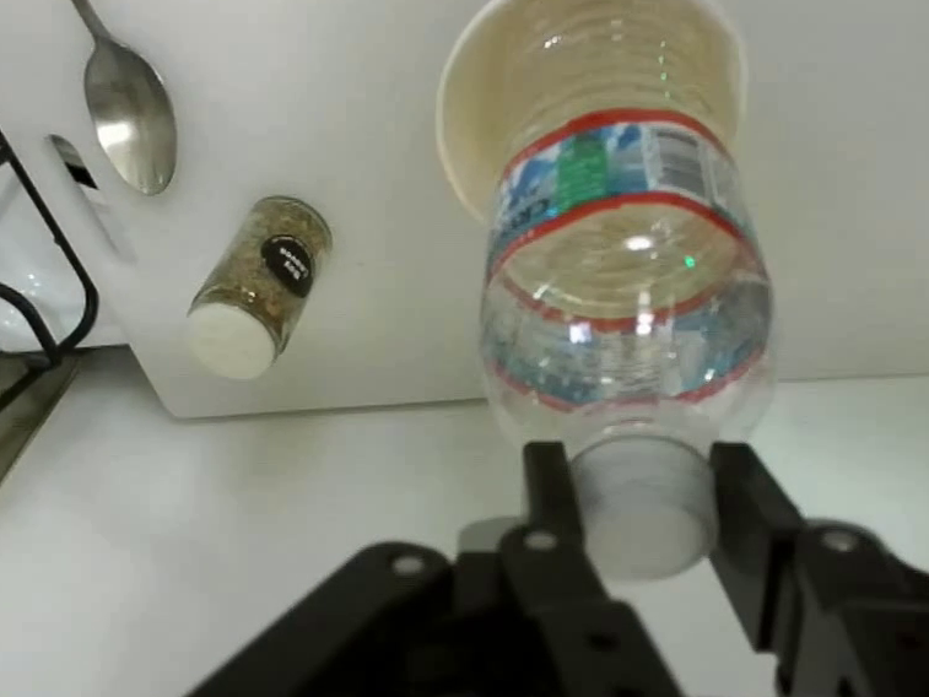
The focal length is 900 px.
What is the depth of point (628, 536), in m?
0.160
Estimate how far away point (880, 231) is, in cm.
39.1
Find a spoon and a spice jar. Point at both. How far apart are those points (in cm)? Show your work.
Spoon: at (131, 112), depth ≈ 39.5 cm
Spice jar: at (258, 286), depth ≈ 38.1 cm
Offset in the image plane ≈ 9.8 cm
Depth offset = 39.5 - 38.1 = 1.4 cm
Distance = sqrt(offset in the image plane^2 + depth offset^2) = sqrt(9.8^2 + 1.4^2) = 9.9 cm
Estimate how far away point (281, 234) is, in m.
0.407
